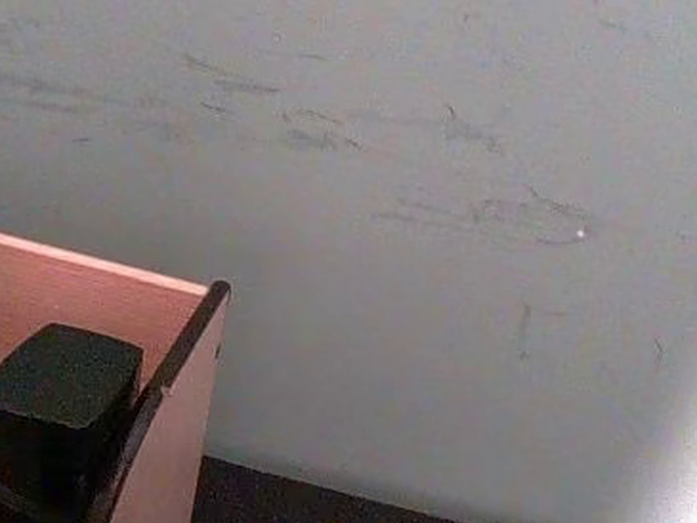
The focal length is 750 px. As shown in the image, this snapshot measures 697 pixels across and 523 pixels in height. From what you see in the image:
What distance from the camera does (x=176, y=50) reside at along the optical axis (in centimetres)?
31.0

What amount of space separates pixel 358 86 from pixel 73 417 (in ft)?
0.647

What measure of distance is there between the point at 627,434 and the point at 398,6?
221mm

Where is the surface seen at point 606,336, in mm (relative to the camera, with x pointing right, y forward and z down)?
(115, 341, 34)

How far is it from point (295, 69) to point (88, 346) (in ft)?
0.557

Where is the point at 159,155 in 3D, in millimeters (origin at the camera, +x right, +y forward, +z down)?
(-82, 328, -45)

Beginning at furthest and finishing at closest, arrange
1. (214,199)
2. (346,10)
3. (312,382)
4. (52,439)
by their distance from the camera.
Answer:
(312,382) → (214,199) → (346,10) → (52,439)

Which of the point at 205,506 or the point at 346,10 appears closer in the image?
the point at 346,10

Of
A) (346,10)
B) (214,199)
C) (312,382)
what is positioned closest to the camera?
(346,10)

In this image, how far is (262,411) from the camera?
14.66 inches

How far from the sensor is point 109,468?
0.535 ft

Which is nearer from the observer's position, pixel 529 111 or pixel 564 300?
pixel 529 111

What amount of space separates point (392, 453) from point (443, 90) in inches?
7.01

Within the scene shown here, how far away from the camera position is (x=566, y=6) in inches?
11.49

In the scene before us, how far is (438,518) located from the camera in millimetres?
362

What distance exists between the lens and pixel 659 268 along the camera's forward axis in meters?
0.327

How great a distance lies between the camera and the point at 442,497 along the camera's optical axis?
382 millimetres

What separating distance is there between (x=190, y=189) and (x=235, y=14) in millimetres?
76

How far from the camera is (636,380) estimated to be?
1.140ft

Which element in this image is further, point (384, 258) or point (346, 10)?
point (384, 258)

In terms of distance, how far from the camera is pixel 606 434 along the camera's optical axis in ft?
1.179

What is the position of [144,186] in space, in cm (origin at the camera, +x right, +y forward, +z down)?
(-9.1, 33.4, -3.3)

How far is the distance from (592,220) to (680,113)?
5.2 cm
